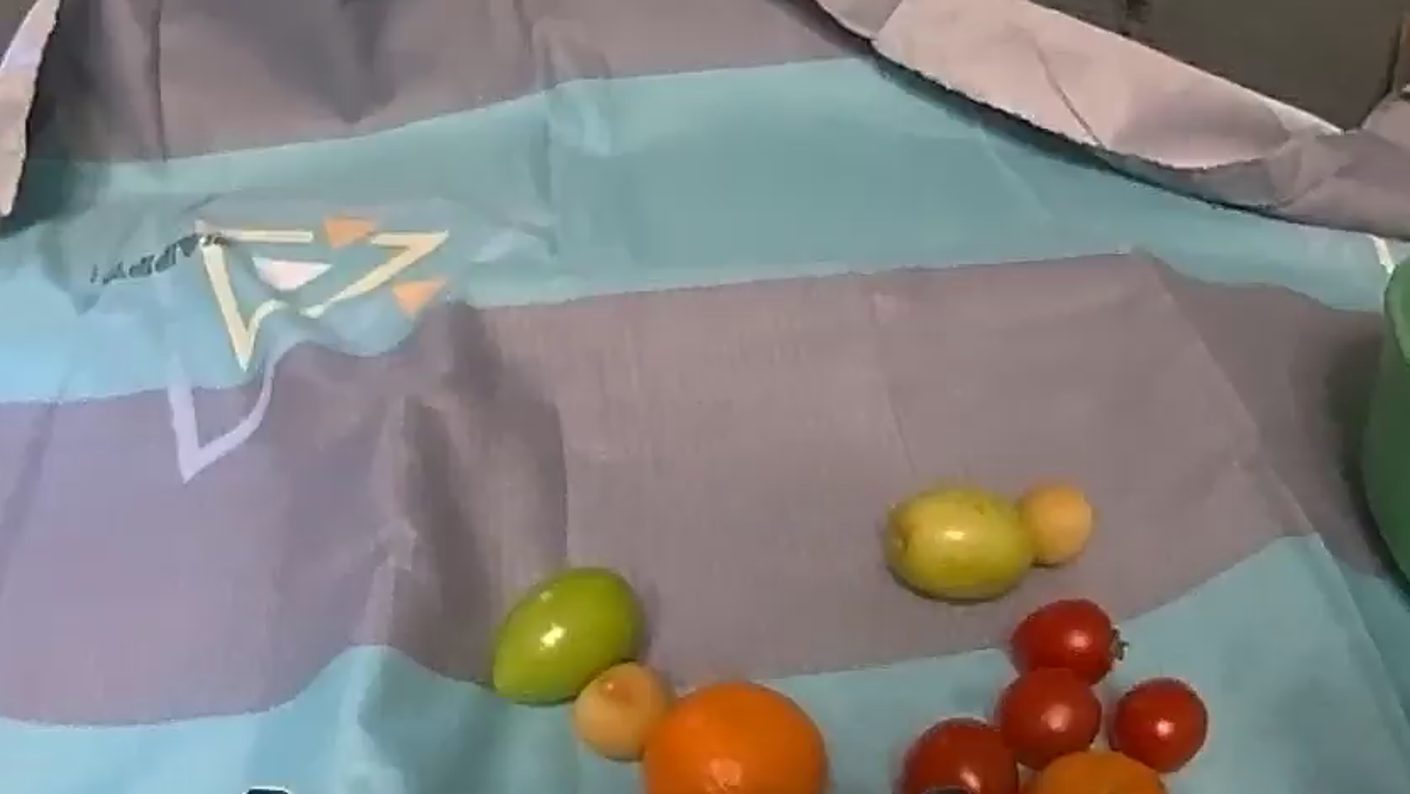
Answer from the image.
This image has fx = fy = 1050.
the smaller green fruit at (569, 627) physical width (meters):
0.030
distance from camera to the yellow-green round fruit at (955, 542) (meters):
0.300
the small tan round fruit at (616, 711) distance from viewpoint (meters):
0.273
